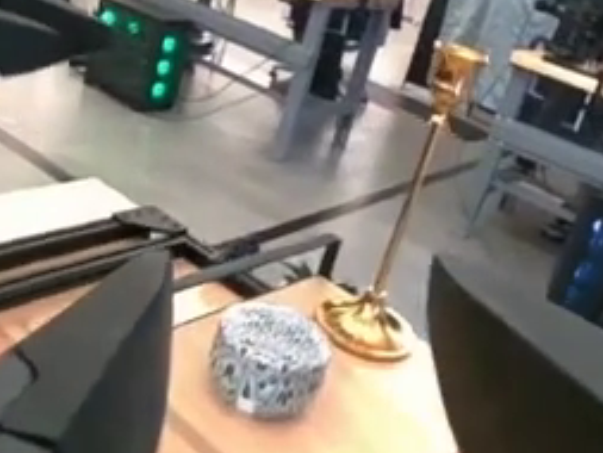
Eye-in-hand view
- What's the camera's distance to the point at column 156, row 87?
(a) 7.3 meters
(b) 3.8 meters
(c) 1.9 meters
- b
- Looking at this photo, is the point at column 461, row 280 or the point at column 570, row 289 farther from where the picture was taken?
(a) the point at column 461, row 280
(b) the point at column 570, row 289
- b
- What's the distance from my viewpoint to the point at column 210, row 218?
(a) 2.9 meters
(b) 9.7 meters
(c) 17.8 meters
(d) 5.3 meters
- a
